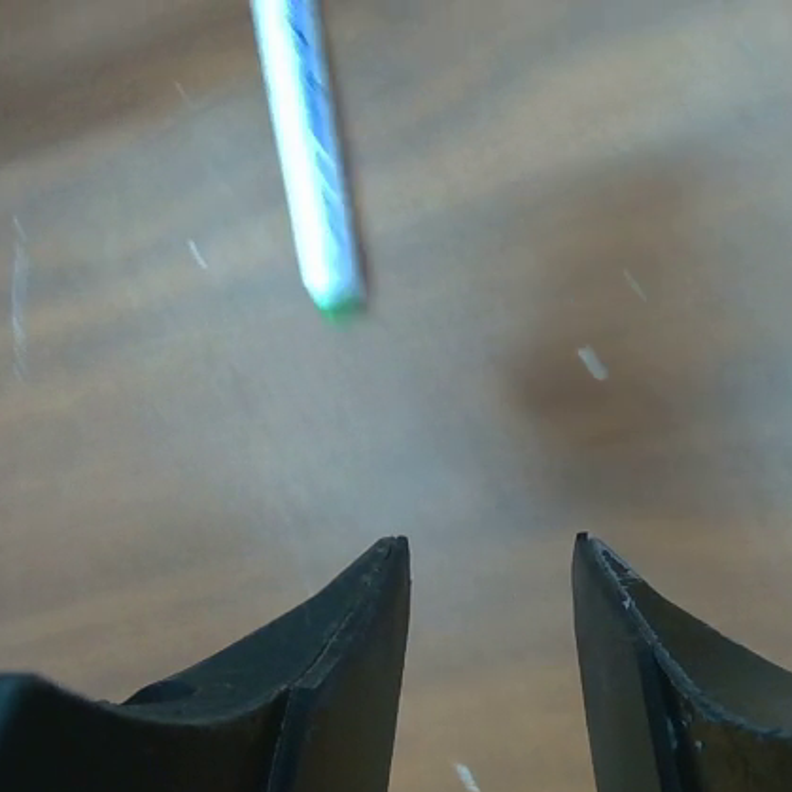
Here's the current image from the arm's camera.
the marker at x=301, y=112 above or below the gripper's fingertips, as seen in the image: above
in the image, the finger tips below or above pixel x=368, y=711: above
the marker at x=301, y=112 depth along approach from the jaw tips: 9 centimetres
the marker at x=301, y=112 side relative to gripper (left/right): left
